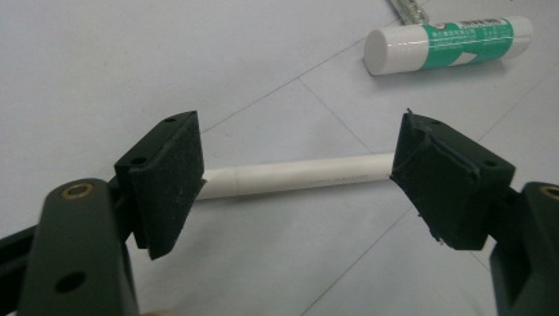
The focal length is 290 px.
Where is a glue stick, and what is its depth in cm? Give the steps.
Pixel: (410, 48)
Edges: (365, 53), (532, 32)
Span in pixels = √((532 - 365)² + (53 - 32)²) = 168 px
Physical span ≈ 9.8 cm
Depth = focal length · physical span / span in pixels = 290 · 9.8 / 168 = 16.9 cm
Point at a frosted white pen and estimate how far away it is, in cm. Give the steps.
Pixel: (257, 179)
Edges: (294, 162), (297, 188)
Span in pixels = √((297 - 294)² + (188 - 162)²) = 26 px
Physical span ≈ 1.2 cm
Depth = focal length · physical span / span in pixels = 290 · 1.2 / 26 = 13.4 cm
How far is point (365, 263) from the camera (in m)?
0.125
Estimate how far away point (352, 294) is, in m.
0.119
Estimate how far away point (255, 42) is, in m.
0.175
